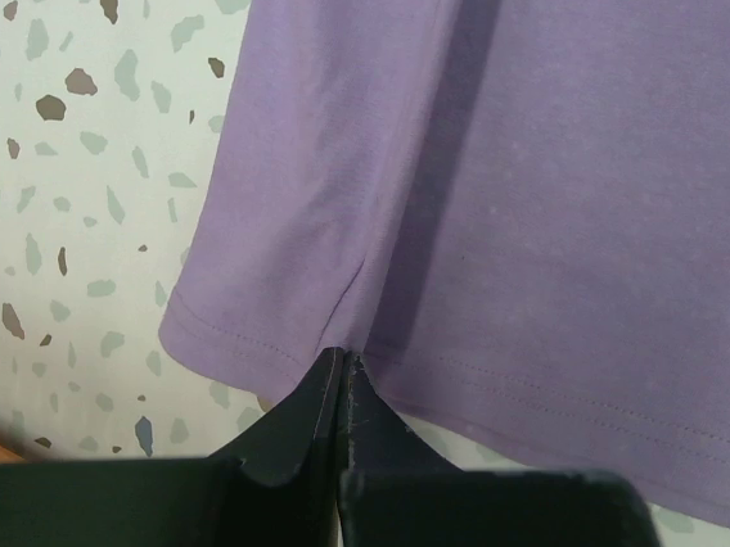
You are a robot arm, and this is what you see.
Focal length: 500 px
Question: Which is farther out, the spot at pixel (41, 123) or the spot at pixel (715, 289)?
Answer: The spot at pixel (41, 123)

Question: Estimate the camera's range to the spot at pixel (98, 206).
Answer: 240 mm

Question: What's the z-distance of the spot at pixel (420, 376) from the camera?
Answer: 184 mm

Question: What's the range from the camera to the spot at pixel (88, 417)?
Answer: 257 mm

